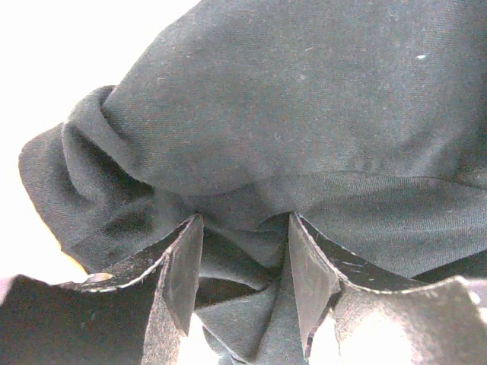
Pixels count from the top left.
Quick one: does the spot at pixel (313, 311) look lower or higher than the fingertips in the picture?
lower
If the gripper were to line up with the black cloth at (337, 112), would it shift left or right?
right
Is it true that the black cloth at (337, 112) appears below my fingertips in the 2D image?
no
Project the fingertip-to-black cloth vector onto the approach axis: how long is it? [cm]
1.6 cm
